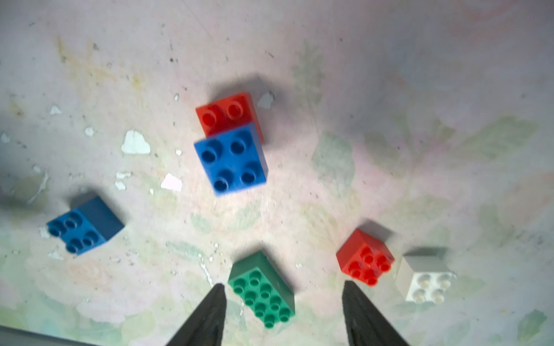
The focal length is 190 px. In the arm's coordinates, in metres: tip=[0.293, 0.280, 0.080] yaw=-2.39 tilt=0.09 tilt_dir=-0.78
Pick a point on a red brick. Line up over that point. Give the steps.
Red brick: at (226, 112)
Going straight down, the gripper lands at: (281, 208)
Gap right in the picture ≈ -0.031 m
Gap up in the picture ≈ 0.074 m
Picture right, in the arm's axes = (cos(yaw), sin(yaw)) = (cos(-2.39), sin(-2.39)) = (-0.731, -0.683)
Picture up, in the arm's axes = (-sin(yaw), cos(yaw)) = (0.683, -0.731)
Move = gap right × picture right + gap up × picture up = -0.031 × (-0.731, -0.683) + 0.074 × (0.683, -0.731) = (0.073, -0.033) m
Target = tip + move = (0.293, 0.280) + (0.073, -0.033) = (0.366, 0.247) m
Length of the move = √(0.073² + (-0.033)²) = 0.080 m
Already lined up (within 0.02 m)? 0.080 ≥ 0.02, so no
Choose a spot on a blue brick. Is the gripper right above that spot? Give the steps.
Blue brick: at (232, 160)
Going straight down, the gripper lands at: (281, 208)
Gap right in the picture ≈ -0.026 m
Gap up in the picture ≈ 0.051 m
Picture right, in the arm's axes = (cos(yaw), sin(yaw)) = (cos(-2.39), sin(-2.39)) = (-0.731, -0.683)
Picture up, in the arm's axes = (-sin(yaw), cos(yaw)) = (0.683, -0.731)
Move = gap right × picture right + gap up × picture up = -0.026 × (-0.731, -0.683) + 0.051 × (0.683, -0.731) = (0.054, -0.020) m
Target = tip + move = (0.293, 0.280) + (0.054, -0.020) = (0.347, 0.260) m
Length of the move = √(0.054² + (-0.020)²) = 0.058 m
Lined up (within 0.02 m)? 0.058 ≥ 0.02, so no
